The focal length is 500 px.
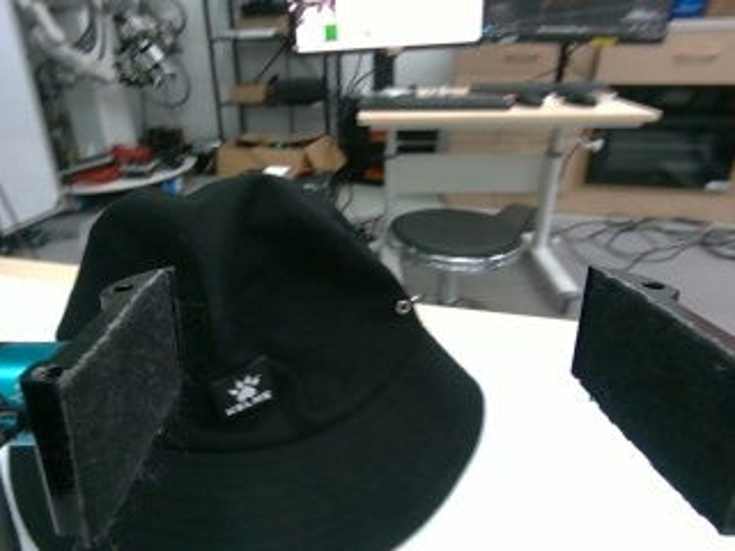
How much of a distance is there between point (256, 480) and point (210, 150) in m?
3.111

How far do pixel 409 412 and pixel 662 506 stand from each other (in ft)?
0.468

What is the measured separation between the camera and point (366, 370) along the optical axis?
28.9 cm

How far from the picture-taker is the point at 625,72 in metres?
2.239

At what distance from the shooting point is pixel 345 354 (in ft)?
0.944

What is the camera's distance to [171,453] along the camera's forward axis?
0.249m

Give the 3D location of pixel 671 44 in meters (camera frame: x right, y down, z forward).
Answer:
(1.251, -0.955, 2.165)

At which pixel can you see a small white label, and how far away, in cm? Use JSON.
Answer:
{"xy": [249, 391], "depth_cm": 24.8}

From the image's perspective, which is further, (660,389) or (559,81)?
(559,81)

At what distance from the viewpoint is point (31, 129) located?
205.3 centimetres

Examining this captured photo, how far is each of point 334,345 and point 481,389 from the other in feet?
0.370

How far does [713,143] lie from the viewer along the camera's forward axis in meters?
2.372

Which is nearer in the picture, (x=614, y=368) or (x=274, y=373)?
(x=614, y=368)

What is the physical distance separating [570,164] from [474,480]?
8.197ft

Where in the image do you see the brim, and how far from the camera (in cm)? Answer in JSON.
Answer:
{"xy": [380, 458], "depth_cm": 27.2}

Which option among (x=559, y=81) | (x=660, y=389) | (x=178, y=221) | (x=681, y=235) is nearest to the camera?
(x=660, y=389)

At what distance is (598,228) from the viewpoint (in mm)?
2426

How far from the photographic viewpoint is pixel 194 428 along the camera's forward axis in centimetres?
24.6

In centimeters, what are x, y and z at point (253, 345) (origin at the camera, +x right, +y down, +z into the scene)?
(-6.1, 3.7, 26.2)
